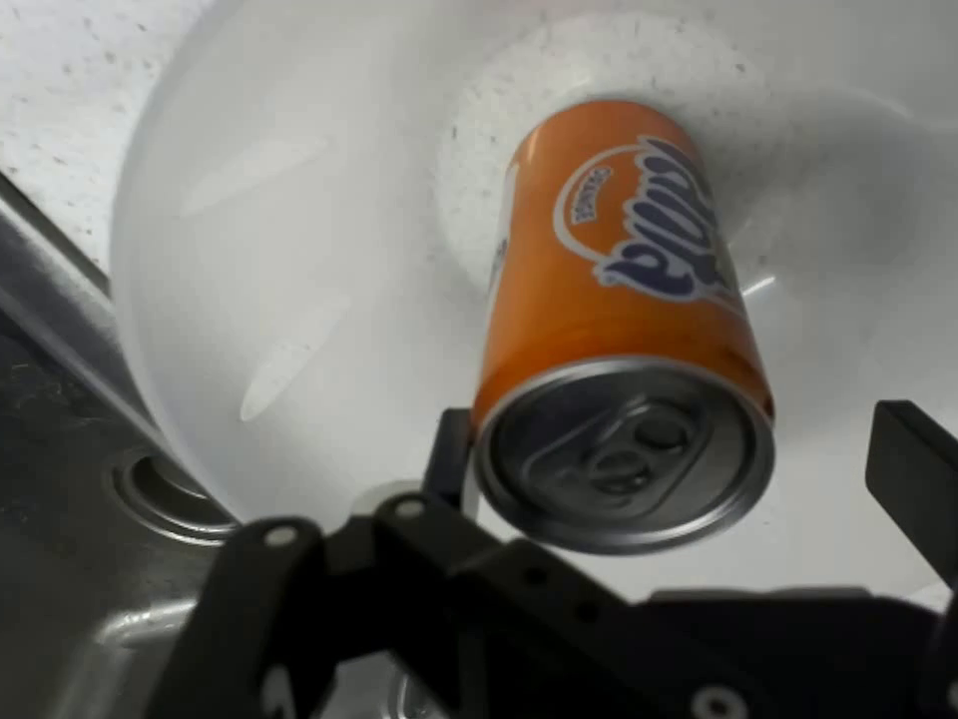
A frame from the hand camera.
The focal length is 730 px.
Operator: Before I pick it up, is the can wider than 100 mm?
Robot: no
